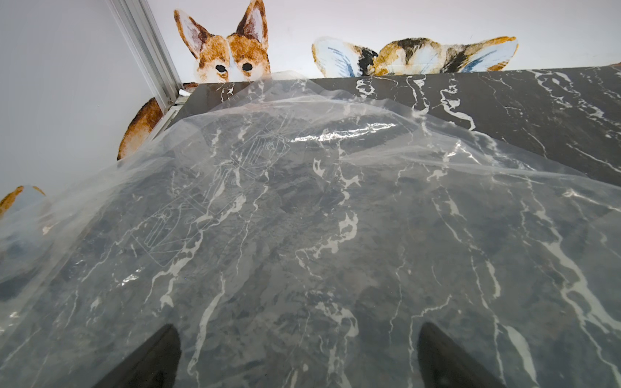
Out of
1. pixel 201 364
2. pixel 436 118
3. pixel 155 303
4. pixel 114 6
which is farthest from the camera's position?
pixel 114 6

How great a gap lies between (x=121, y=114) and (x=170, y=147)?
5.03 inches

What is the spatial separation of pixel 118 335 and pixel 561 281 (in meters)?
0.30

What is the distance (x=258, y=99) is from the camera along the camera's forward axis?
359 mm

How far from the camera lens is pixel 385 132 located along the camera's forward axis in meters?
0.29

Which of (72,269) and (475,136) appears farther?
(475,136)

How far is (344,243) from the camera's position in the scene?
0.654 ft

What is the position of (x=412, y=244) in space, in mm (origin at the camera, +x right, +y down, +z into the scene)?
(79, 37, 195)

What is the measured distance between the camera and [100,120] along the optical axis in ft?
1.06

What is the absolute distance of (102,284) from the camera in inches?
7.49

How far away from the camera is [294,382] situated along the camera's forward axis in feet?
0.47

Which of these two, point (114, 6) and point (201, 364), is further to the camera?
point (114, 6)

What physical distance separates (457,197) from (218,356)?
0.22 metres

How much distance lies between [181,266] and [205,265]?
20mm

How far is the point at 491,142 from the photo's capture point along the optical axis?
0.27m

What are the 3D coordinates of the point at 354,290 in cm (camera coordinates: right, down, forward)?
(3.1, 6.4, 17.5)

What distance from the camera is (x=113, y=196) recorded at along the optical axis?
0.25 meters

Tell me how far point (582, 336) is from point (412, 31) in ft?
1.19

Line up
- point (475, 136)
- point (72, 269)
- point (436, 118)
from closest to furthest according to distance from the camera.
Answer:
point (72, 269) < point (475, 136) < point (436, 118)

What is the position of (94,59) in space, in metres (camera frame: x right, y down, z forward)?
(-0.286, -0.166, 0.313)

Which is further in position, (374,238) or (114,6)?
(114,6)

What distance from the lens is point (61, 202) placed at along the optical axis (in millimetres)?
255

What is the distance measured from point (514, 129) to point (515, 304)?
0.633 ft
